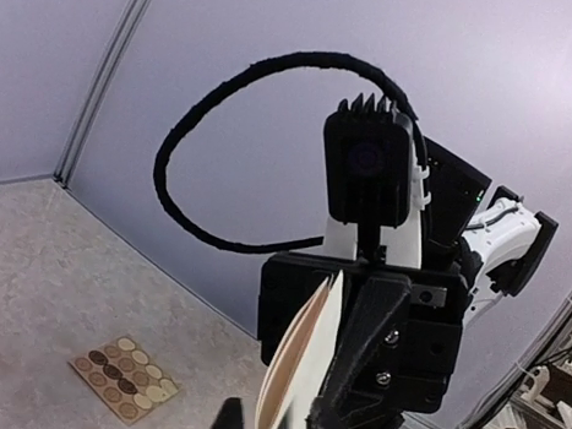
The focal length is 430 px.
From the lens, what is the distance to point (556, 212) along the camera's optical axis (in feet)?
2.14

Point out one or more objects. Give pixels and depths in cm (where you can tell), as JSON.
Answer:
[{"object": "sticker sheet", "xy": [125, 375], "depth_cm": 51.5}, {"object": "envelope", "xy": [295, 352]}]

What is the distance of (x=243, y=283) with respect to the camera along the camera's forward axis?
2.725ft

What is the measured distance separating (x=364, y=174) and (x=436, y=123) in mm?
578

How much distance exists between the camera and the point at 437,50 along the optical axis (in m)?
0.67

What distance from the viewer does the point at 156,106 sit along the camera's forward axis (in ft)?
2.72

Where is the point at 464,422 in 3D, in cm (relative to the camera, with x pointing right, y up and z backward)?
(35.7, -41.3, -74.6)

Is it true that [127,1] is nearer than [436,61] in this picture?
No

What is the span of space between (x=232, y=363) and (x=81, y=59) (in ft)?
2.11

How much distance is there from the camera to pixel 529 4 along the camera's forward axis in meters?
0.61

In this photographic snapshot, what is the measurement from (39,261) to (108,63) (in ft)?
1.49

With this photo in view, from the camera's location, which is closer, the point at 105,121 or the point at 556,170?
the point at 556,170

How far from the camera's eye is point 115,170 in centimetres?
87.8

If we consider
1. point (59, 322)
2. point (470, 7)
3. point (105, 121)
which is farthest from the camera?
point (105, 121)

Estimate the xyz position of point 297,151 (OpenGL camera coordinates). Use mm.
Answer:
(20, 112, -763)

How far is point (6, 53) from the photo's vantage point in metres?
0.59

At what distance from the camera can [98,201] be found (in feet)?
2.96

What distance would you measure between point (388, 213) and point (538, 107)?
0.62 meters
